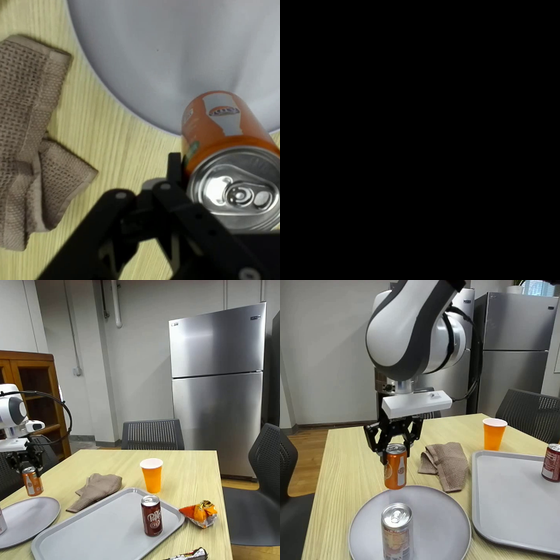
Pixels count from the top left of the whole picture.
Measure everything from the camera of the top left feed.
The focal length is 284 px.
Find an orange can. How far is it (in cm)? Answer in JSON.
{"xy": [234, 155], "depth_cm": 13.5}
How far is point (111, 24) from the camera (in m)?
0.25
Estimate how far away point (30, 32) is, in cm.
25.5
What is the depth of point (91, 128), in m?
0.30
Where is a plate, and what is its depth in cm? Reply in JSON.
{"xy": [277, 58], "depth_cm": 26.4}
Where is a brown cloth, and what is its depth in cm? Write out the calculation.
Location: (5, 155)
Edge pixels: (12, 35), (12, 249)
Size in the image = 249 - 35 = 214 px
Actual size ≈ 20.5 cm
Depth = focal length * actual size / size in the image = 284 * 20.5 / 214 = 27.2 cm
